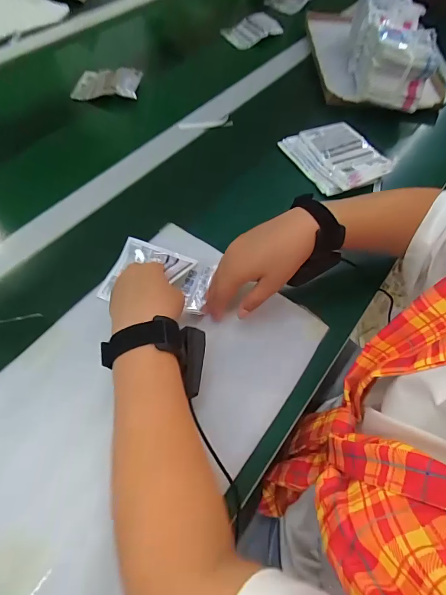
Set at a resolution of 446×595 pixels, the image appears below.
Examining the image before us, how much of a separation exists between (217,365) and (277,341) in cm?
8.4

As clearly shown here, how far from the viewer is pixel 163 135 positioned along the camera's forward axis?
0.606 metres

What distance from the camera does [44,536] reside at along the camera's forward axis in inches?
12.86

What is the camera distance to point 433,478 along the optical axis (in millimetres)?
205

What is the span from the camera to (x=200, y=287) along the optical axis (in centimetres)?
44.5

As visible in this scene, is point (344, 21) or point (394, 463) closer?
point (394, 463)

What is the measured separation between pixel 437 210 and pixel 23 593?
55.3 centimetres

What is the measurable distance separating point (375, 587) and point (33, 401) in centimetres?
35.8

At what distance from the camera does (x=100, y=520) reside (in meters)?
0.349

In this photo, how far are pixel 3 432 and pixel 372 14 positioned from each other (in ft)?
3.051

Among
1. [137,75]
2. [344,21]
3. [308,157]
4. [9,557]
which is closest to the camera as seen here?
[9,557]

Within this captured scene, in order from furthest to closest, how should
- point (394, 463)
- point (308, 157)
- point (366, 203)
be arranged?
point (308, 157), point (366, 203), point (394, 463)

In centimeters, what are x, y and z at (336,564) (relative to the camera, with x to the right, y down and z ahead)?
(7.6, 17.9, 22.4)

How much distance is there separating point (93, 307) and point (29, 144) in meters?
0.751

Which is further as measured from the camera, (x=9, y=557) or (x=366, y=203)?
(x=366, y=203)

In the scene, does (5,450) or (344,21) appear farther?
(344,21)

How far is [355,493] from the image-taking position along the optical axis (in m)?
0.250

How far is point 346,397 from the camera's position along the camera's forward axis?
36.6 cm

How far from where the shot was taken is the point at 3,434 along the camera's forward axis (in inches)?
14.11

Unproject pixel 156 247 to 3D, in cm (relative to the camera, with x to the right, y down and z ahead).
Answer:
(-9.1, -6.9, 45.8)

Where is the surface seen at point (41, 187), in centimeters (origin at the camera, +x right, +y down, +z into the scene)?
(-57.0, -34.4, 105.2)

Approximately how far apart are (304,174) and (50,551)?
0.589m

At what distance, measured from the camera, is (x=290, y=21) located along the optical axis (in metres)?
0.903
